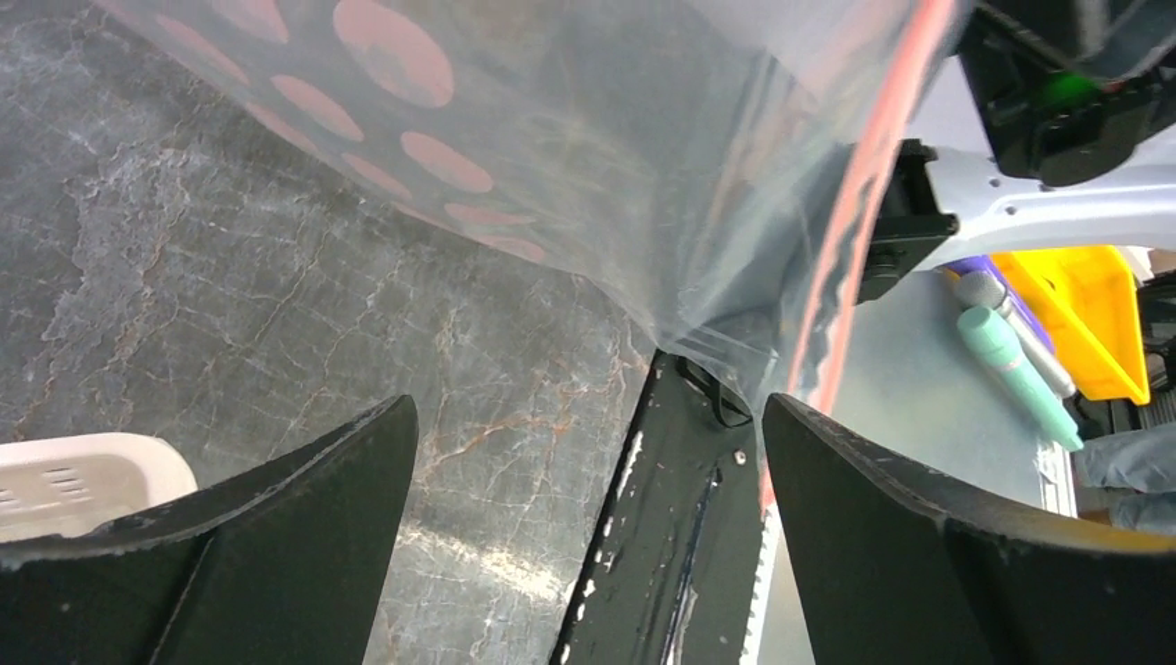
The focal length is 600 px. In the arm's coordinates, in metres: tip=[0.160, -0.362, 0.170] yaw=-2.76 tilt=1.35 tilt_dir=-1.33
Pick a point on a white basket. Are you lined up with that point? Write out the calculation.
White basket: pixel (79, 481)
Spot straight below the gripper: (404, 500)
Error right in the picture ≈ -0.108 m
Error up in the picture ≈ -0.012 m, ignoring height (the point only appears above the landing spot because of the viewpoint)
Picture right, in the arm's axes = (cos(yaw), sin(yaw)) = (cos(-2.76), sin(-2.76)) = (-0.928, -0.372)
Picture up, in the arm's axes = (-sin(yaw), cos(yaw)) = (0.372, -0.928)
Move = error right × picture right + error up × picture up = -0.108 × (-0.928, -0.372) + (-0.012) × (0.372, -0.928) = (0.096, 0.051) m
New position = tip + move = (0.160, -0.362) + (0.096, 0.051) = (0.256, -0.311) m
Length of the move = √(0.096² + 0.051²) = 0.109 m
Lined up (within 0.02 m)? 0.109 ≥ 0.02, so no
